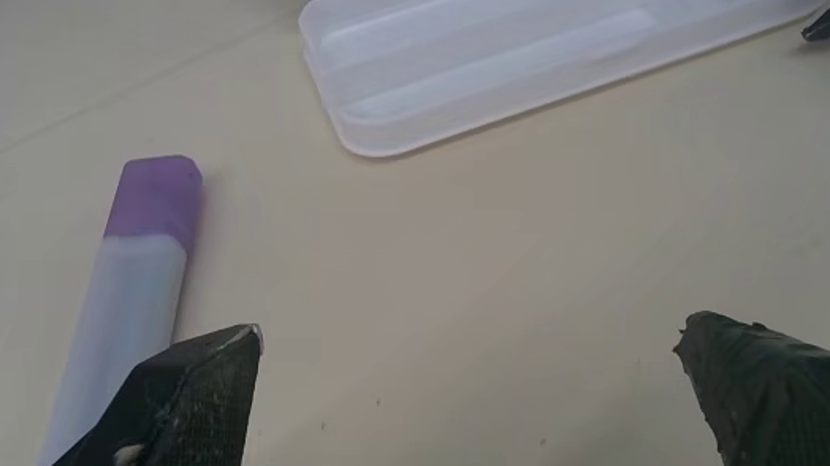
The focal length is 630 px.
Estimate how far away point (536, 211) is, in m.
0.202
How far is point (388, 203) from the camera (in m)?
0.216
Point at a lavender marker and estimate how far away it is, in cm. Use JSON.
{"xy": [129, 313], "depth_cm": 18.8}
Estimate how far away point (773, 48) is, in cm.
22.8
